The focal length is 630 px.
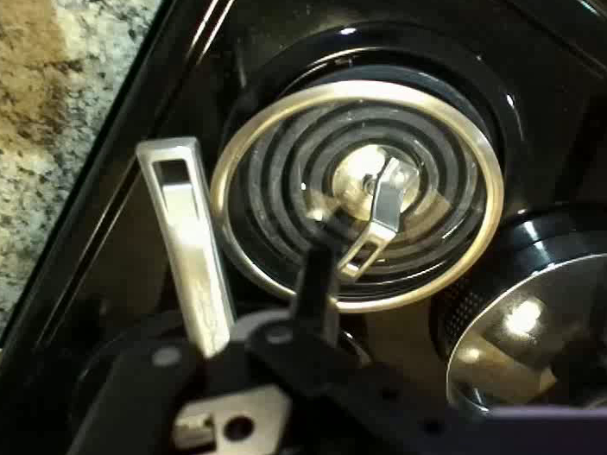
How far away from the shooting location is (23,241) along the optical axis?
0.464 metres

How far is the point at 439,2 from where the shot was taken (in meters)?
0.321

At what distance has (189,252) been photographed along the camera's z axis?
0.271 metres

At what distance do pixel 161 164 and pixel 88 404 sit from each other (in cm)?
27.6

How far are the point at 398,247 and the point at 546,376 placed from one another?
162 mm

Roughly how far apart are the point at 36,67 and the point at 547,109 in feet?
0.989

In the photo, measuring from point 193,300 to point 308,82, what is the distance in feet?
0.430

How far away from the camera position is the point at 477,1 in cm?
32.0

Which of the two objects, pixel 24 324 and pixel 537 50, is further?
pixel 24 324

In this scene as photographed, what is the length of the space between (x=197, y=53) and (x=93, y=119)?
0.110 m

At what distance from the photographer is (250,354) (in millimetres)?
117

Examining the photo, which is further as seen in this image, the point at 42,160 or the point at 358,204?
the point at 42,160

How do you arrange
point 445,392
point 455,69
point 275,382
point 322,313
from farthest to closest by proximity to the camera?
point 445,392 > point 455,69 > point 322,313 > point 275,382

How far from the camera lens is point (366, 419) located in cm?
8.8

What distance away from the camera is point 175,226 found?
26.4 cm

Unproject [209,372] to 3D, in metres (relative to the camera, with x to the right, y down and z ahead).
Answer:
(-0.016, 0.026, 0.117)

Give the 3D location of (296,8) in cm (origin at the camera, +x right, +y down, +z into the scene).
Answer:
(-0.3, -11.1, 32.2)

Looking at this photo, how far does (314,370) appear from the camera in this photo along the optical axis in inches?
4.25

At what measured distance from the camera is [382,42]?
329 millimetres

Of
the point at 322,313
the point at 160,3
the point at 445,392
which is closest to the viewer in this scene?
the point at 322,313

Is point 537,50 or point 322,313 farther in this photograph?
point 537,50

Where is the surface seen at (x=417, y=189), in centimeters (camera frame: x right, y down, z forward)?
(6.8, -2.2, 36.9)

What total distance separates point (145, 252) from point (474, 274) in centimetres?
21.7
